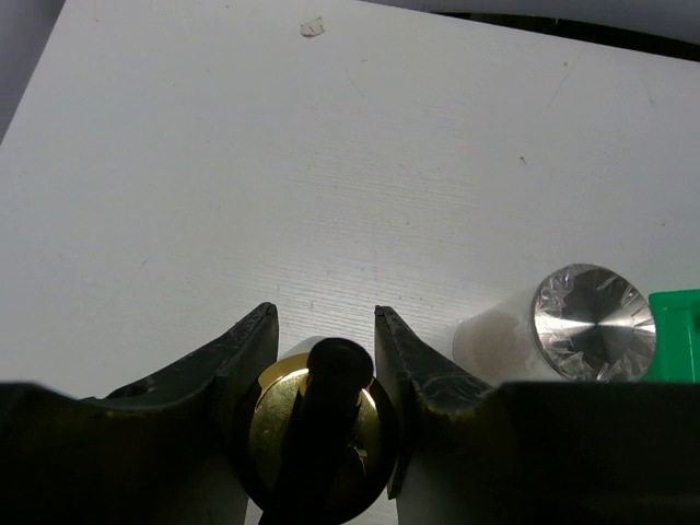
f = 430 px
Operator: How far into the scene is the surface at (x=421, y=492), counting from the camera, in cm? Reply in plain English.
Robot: The estimated depth of the surface at (x=421, y=492) from the camera is 7 centimetres.
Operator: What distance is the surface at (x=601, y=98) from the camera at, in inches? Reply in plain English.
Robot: The range from the camera to the surface at (x=601, y=98) is 18 inches.
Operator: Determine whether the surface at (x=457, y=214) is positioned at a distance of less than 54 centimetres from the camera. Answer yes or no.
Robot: yes
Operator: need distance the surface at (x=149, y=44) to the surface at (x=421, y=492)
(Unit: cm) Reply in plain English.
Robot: The Euclidean distance from the surface at (x=149, y=44) to the surface at (x=421, y=492) measures 51 centimetres.
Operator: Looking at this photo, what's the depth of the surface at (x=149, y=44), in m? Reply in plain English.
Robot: The distance from the camera to the surface at (x=149, y=44) is 0.45 metres.
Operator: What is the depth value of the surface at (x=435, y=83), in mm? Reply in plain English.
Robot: The z-distance from the camera to the surface at (x=435, y=83) is 454 millimetres.
